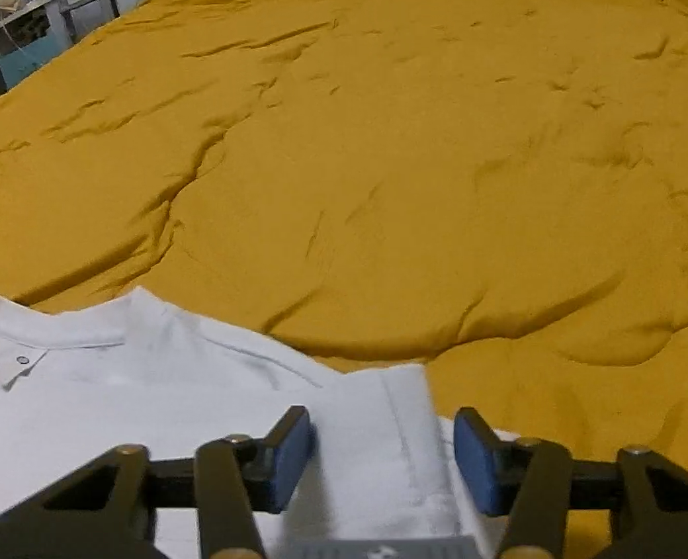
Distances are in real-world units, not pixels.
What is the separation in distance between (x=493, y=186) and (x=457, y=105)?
0.150 m

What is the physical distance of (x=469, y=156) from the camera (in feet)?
1.163

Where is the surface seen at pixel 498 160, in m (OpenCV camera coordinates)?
(0.111, -0.087, 0.344)

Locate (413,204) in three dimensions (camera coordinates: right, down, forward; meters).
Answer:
(0.044, -0.048, 0.317)

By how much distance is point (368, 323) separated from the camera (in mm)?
243

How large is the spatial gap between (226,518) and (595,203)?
0.298 meters

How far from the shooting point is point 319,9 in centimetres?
93.1

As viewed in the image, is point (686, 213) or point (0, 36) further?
point (0, 36)

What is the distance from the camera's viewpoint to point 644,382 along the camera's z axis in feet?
0.614

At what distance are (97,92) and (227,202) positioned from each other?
1.970 feet

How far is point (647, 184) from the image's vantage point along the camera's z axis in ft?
0.987

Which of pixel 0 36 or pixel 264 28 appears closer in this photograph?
pixel 264 28

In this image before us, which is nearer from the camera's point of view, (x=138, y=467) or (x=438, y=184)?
(x=138, y=467)

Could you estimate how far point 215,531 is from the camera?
66mm

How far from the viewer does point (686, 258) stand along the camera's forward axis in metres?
0.237

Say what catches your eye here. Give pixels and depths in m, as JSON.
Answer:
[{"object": "yellow duvet", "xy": [455, 133], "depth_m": 0.389}]

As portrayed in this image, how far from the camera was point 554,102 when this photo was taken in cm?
41.8

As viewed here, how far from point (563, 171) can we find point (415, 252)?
0.139 metres
